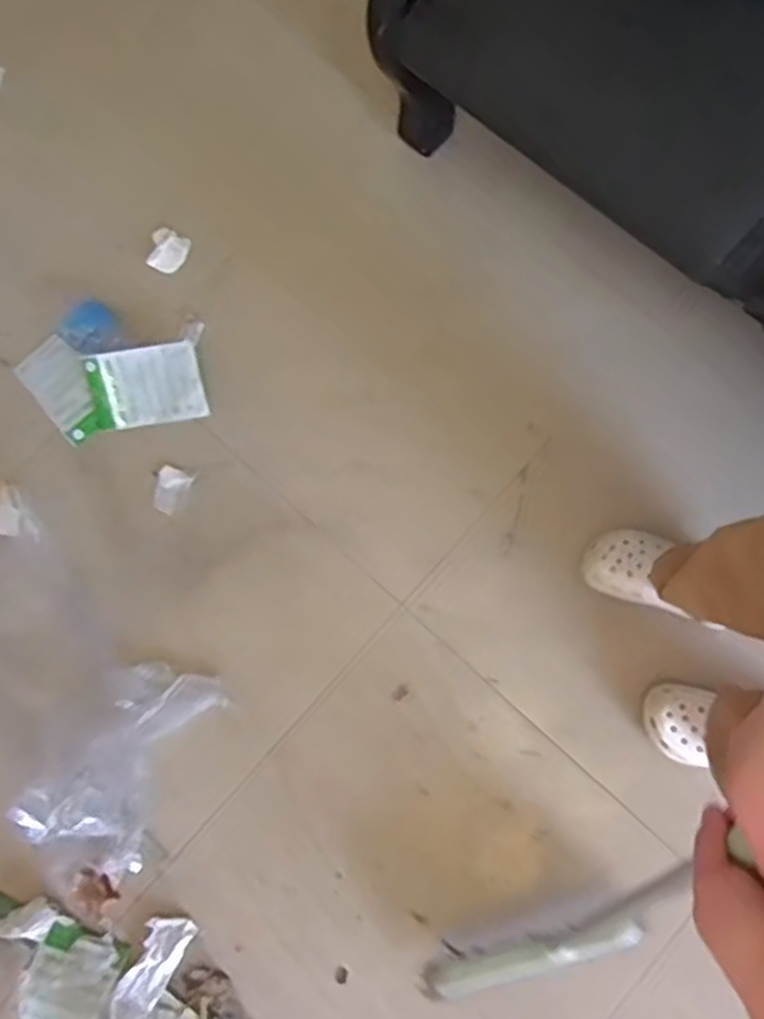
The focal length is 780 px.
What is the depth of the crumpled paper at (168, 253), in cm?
124.5
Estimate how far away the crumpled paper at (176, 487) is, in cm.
117.7
